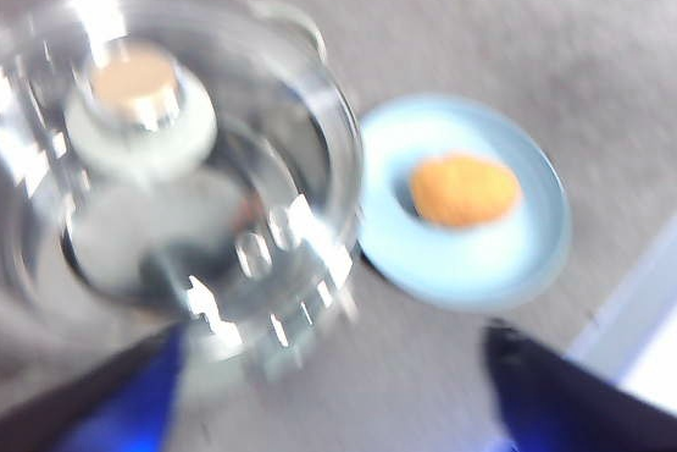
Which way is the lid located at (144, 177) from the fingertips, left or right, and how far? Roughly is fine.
Left: 97 millimetres
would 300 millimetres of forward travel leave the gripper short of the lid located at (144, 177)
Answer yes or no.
No
